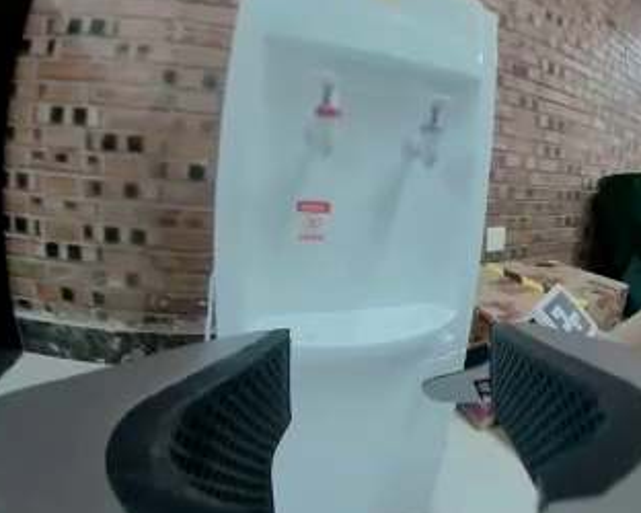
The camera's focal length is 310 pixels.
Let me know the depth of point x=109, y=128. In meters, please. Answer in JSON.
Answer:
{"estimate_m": 0.715}
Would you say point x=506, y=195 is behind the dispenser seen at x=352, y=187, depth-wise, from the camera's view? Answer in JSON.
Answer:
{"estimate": true}
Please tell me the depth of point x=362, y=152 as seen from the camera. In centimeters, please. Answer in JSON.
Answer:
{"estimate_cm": 29.8}
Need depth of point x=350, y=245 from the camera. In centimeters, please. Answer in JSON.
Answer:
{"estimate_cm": 33.7}
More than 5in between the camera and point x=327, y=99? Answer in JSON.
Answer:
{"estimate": true}
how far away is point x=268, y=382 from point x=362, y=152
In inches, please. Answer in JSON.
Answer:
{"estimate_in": 9.9}
